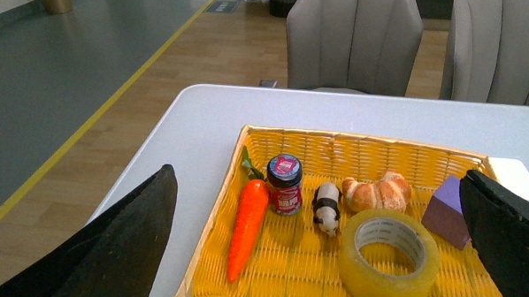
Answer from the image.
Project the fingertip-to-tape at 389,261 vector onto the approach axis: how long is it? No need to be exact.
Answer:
Around 209 millimetres forward.
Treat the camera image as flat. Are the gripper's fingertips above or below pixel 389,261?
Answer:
In the camera image, the gripper's fingertips are above pixel 389,261.
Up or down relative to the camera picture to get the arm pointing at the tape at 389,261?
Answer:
Head down to aim at the tape at 389,261.
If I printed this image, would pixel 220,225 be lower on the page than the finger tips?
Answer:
Yes.
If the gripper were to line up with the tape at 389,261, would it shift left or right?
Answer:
Right!
